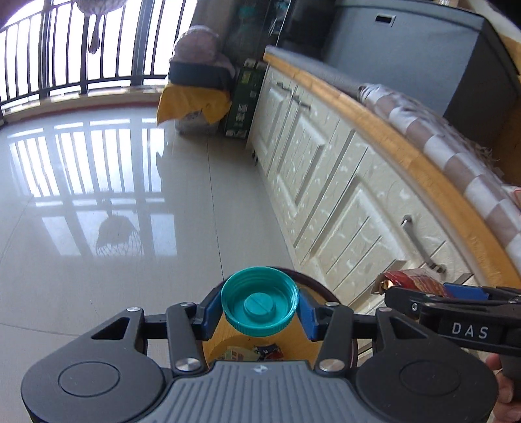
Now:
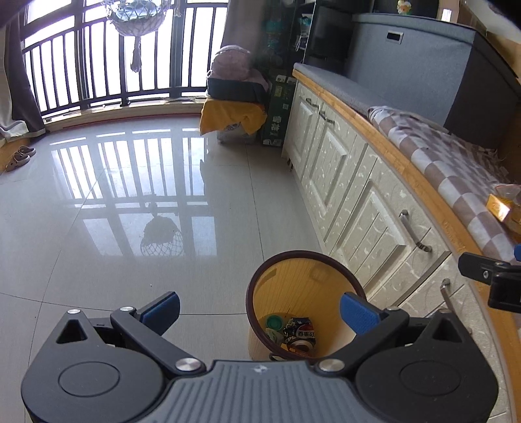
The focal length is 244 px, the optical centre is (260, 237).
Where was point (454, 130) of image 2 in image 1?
[454, 122]
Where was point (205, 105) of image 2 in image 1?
[164, 91]
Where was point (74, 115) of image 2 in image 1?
[33, 104]
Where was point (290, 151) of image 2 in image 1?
[256, 143]
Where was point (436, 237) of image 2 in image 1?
[452, 254]
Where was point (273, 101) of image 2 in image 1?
[239, 87]
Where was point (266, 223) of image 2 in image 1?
[226, 224]
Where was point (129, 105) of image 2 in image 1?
[88, 94]
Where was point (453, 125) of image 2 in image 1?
[453, 116]
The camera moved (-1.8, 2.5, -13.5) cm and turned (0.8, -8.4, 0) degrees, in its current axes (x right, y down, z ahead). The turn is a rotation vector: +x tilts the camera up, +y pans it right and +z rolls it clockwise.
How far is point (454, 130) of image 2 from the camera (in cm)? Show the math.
Match in image 1: (454, 122)
Lens distortion: too large to triangulate
Depth by eye ~ 46.4 cm
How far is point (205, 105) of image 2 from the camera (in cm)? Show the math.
Match in image 1: (164, 91)
Lens distortion: too large to triangulate
Depth by eye ~ 112.6 cm
